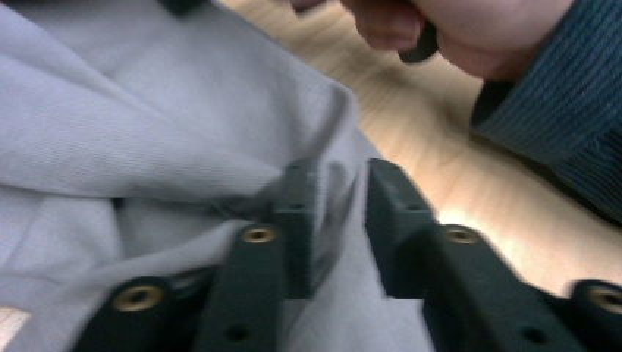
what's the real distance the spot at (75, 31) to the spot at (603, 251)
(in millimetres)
Approximately 310 millimetres.
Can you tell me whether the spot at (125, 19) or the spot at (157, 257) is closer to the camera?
The spot at (157, 257).
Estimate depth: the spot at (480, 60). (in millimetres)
Approximately 156 millimetres.
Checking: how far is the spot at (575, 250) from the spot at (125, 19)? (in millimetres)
Approximately 277 millimetres.
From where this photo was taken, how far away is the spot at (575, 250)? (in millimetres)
Approximately 169 millimetres.
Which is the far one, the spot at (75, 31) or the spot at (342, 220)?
The spot at (75, 31).
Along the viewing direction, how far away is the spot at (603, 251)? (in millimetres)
Approximately 172 millimetres.
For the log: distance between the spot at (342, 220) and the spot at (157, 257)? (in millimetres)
Approximately 79 millimetres.
